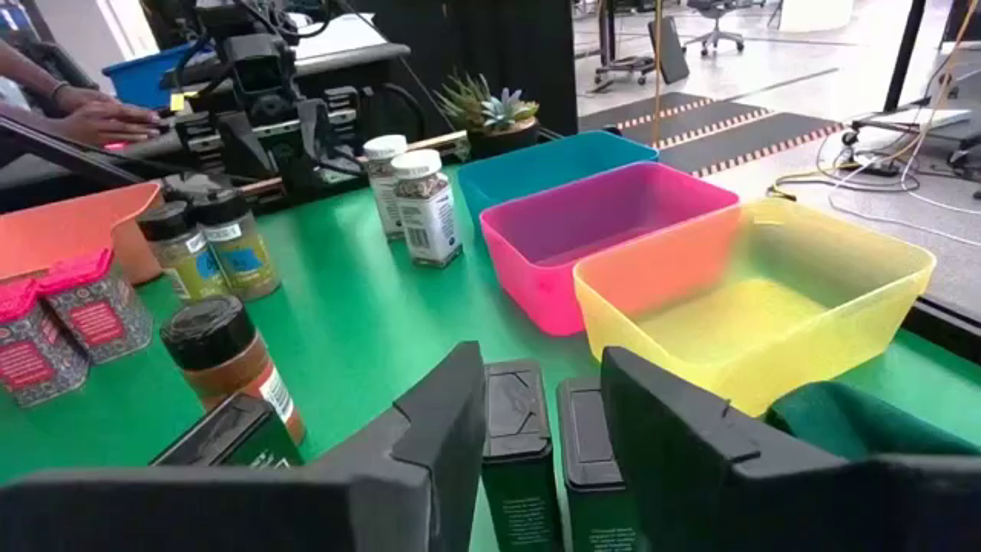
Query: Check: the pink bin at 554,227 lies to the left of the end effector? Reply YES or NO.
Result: NO
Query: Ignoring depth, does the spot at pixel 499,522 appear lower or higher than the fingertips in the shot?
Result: lower
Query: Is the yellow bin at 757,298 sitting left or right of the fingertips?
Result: right
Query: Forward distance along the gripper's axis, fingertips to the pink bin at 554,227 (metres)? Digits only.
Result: 0.363
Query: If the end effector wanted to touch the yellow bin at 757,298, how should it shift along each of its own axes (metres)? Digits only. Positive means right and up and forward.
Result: [0.190, -0.092, 0.258]
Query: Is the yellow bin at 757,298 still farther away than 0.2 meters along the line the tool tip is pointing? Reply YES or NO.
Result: YES
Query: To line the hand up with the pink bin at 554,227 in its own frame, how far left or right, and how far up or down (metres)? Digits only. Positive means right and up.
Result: [0.042, -0.064]
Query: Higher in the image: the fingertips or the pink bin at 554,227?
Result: the pink bin at 554,227
